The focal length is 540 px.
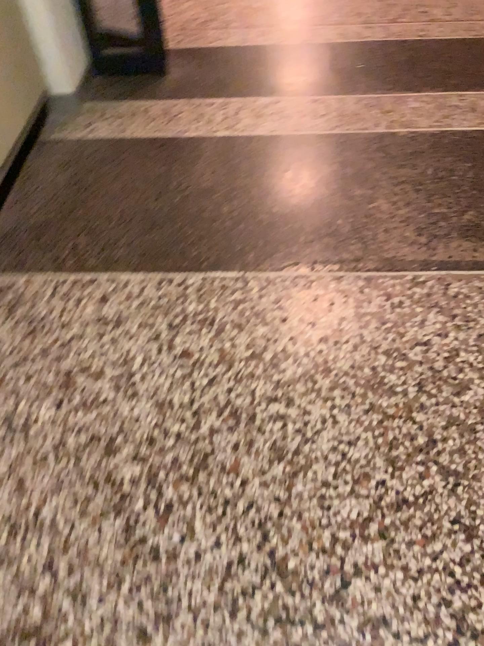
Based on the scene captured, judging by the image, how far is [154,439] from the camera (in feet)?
4.24

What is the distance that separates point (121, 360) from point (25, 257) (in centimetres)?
56

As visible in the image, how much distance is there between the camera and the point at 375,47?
2.56m

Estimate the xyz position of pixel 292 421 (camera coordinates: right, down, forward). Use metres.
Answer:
(0.13, 0.26, 1.31)

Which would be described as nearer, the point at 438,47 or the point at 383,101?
the point at 383,101

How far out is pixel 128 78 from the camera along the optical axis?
8.03ft

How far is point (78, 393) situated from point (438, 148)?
5.09 feet

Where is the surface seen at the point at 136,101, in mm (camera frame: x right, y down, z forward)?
(-456, -936, 2330)

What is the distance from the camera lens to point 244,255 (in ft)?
5.49

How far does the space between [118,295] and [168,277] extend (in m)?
0.16

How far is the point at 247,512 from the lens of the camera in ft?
3.83

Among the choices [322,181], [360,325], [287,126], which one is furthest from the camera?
[287,126]

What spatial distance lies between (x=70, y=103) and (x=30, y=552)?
189cm

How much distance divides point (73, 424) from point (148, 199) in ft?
2.87

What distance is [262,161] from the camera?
1994mm

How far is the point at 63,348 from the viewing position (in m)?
1.48

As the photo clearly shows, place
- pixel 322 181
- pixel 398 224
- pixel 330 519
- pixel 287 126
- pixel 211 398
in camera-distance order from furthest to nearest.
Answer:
1. pixel 287 126
2. pixel 322 181
3. pixel 398 224
4. pixel 211 398
5. pixel 330 519

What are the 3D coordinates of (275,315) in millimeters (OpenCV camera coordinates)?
(96, -2, 1511)

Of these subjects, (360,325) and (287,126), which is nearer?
(360,325)

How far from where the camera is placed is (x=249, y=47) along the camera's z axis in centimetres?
264

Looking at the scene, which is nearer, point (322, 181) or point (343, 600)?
point (343, 600)

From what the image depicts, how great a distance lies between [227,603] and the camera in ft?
3.45

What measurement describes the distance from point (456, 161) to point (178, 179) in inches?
39.7
